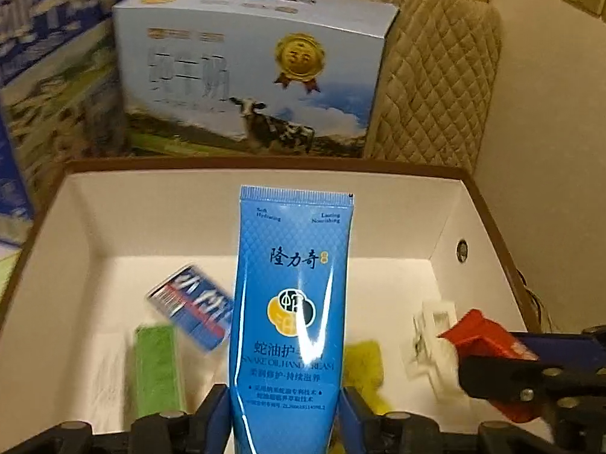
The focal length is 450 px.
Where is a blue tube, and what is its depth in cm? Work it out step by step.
Location: (293, 234)
Opposite edges: (230, 340), (342, 348)
Apparent size = sqrt((342 - 230)^2 + (348 - 340)^2) = 112 px
Physical size ≈ 4.0 cm
Depth = focal length * physical size / apparent size = 450 * 4.0 / 112 = 16.1 cm
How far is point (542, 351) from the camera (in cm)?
18.3
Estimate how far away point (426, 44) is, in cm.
59.5
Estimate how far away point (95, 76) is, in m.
0.40
